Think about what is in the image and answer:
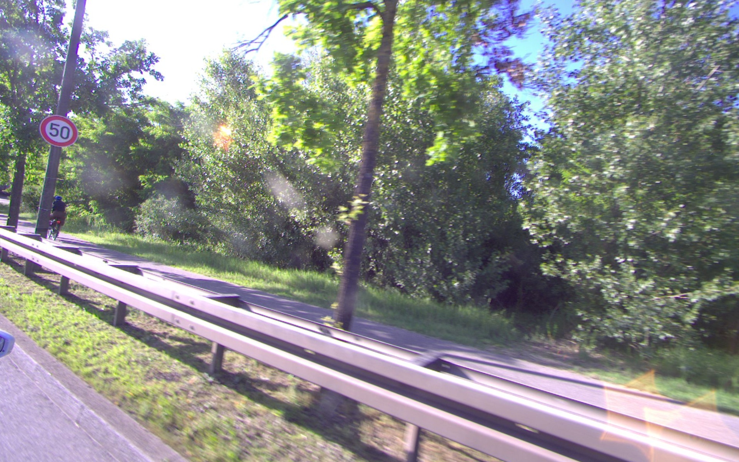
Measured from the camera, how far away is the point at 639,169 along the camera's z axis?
21.2ft

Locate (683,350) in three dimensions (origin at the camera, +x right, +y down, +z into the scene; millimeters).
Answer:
(4935, 1657, 6000)

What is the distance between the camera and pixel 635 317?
18.5ft

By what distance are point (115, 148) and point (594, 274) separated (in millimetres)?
29615

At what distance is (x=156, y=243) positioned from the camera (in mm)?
18477

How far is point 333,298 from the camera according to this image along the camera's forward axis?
27.7ft

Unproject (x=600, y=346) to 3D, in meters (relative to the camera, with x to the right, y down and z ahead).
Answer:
(4.02, 1.78, 6.65)

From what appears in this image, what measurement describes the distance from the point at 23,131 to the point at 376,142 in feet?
34.1

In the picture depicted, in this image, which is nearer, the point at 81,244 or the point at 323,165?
the point at 323,165

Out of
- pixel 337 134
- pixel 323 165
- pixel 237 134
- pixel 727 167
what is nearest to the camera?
pixel 337 134

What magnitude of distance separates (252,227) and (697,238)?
39.5 ft

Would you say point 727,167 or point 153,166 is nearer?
point 727,167

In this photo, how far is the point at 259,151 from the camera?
11.4 meters

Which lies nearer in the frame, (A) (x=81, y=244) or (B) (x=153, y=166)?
(A) (x=81, y=244)

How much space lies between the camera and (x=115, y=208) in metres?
30.3

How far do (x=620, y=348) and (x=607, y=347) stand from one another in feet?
0.79

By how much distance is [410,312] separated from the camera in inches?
296

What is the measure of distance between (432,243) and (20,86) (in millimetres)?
11037

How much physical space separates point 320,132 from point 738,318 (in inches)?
322

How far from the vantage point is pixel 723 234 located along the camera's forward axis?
18.3 ft

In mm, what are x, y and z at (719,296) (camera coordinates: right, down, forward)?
(5583, 849, 6090)

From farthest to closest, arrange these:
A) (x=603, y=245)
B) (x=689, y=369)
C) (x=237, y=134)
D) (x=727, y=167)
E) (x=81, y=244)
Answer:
(x=81, y=244)
(x=237, y=134)
(x=603, y=245)
(x=727, y=167)
(x=689, y=369)

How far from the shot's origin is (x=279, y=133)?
13.0ft
